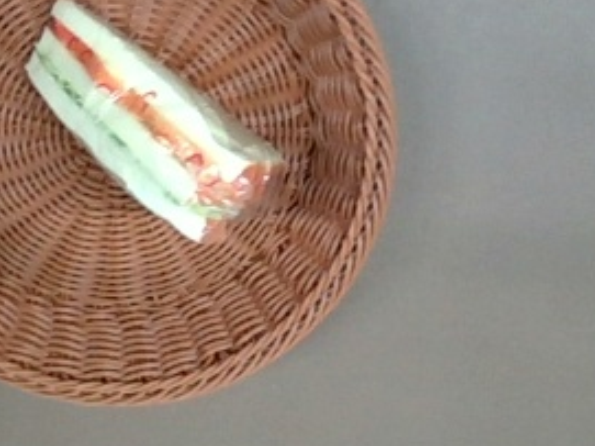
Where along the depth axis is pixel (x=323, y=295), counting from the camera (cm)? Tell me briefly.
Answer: Pixel (x=323, y=295) appears at a camera distance of 47.8 centimeters.
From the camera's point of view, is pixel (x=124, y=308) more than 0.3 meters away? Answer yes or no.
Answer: Yes.
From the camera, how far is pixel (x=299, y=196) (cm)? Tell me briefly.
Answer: From the lens, pixel (x=299, y=196) is about 49.9 centimeters away.
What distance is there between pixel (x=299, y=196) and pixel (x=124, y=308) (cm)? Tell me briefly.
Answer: Measured point to point, pixel (x=299, y=196) and pixel (x=124, y=308) are 12.5 centimeters apart.
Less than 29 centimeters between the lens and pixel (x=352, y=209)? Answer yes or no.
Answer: No.
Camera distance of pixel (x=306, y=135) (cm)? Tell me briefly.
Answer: From the viewpoint of this photo, pixel (x=306, y=135) is 49.1 centimeters away.
